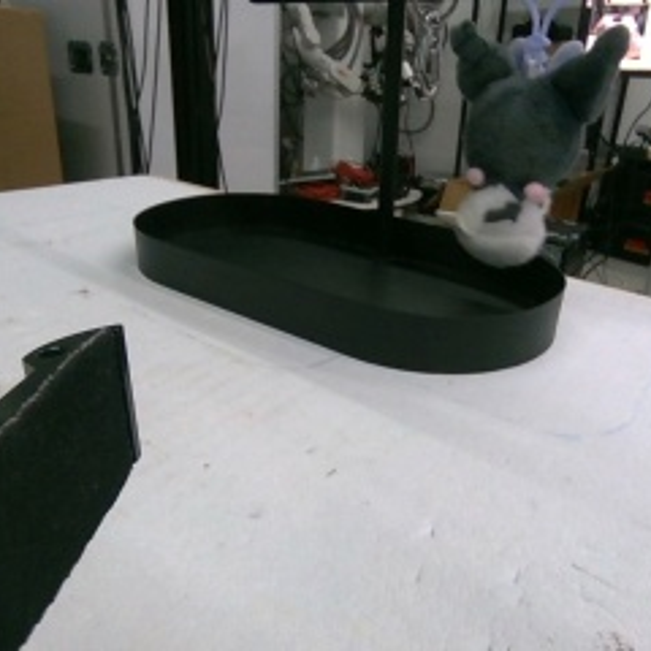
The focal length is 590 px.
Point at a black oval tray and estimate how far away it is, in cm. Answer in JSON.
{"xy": [367, 307], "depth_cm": 27.7}
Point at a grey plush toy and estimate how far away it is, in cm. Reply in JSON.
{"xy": [530, 115], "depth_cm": 30.8}
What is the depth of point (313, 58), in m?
2.98
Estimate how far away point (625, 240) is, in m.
2.74
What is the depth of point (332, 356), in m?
0.29
